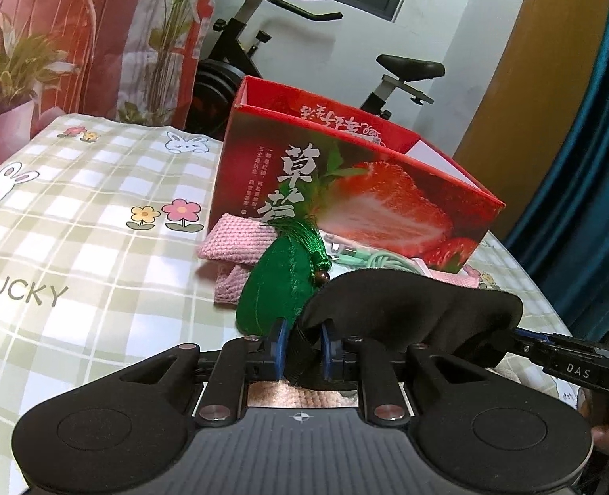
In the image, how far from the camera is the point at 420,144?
1.490ft

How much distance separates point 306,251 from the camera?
0.681 ft

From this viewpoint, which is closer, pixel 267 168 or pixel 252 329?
pixel 252 329

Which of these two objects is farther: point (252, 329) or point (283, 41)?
point (283, 41)

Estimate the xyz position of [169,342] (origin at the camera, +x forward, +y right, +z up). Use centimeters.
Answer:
(17.6, -9.0, -6.3)

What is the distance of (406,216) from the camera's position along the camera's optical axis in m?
0.28

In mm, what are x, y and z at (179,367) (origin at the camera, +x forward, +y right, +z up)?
(76, -37, -35)

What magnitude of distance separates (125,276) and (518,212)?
3.349 ft

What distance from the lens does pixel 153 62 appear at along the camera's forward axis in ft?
1.96

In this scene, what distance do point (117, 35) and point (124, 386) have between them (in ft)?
2.29

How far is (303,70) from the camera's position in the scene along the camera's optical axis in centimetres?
115.2

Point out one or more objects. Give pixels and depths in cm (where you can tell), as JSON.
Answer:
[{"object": "red strawberry box", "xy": [347, 189], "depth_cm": 25.0}, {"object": "black soft eye mask", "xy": [410, 308], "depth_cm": 15.8}, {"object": "green tasselled pouch", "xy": [280, 292], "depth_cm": 18.3}, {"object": "checked bunny cloth", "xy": [89, 209], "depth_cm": 23.9}, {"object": "pink knitted cloth", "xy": [240, 240], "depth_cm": 22.5}, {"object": "blue curtain", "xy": [585, 185]}]

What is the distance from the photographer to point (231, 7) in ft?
2.73

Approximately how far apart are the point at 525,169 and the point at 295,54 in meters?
1.03

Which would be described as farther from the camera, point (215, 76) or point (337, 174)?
point (215, 76)

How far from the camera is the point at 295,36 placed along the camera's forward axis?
3.508 feet

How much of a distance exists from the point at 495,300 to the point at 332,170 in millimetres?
167

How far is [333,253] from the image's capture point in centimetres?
24.1
